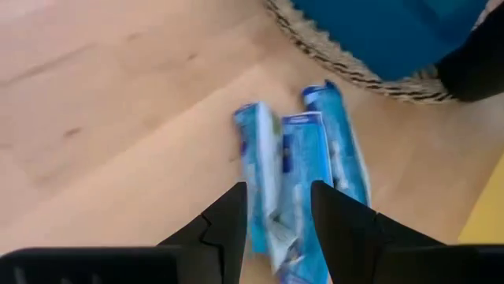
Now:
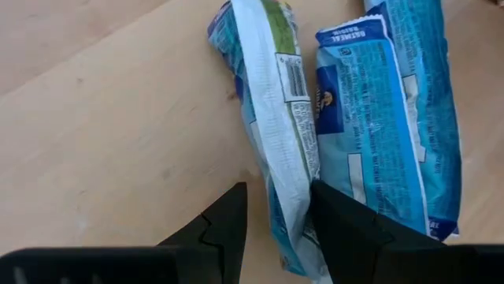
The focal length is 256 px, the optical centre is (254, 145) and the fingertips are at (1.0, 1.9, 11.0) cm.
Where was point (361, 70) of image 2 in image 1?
[306, 139]
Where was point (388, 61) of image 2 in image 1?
[321, 135]
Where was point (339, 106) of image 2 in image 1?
[292, 157]
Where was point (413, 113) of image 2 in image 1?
[336, 161]
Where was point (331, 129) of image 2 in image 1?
[287, 170]
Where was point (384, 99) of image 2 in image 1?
[317, 155]
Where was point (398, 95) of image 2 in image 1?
[325, 153]
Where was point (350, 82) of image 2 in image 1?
[299, 144]
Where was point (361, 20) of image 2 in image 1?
[307, 113]
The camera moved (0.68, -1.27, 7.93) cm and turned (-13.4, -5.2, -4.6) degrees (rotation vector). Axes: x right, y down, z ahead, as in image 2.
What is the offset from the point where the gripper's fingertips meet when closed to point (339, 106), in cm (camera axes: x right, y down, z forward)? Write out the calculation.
Match in image 1: (292, 157)
Lens distortion: small, but the point shifts too little to triangulate reliably
Depth by eye: about 11.1 cm
Right of the camera = (x - centre x) * depth / focal length = (339 - 254) * 11.1 / 256 = 3.7 cm
Down from the camera = (y - centre y) * depth / focal length = (106 - 145) * 11.1 / 256 = -1.7 cm
From the fingertips = (right, down, depth) - fingertips = (3.7, -1.7, 11.1) - (1.0, 1.9, 11.0) = (2.7, -3.6, 0.1) cm
Between the fingers? no
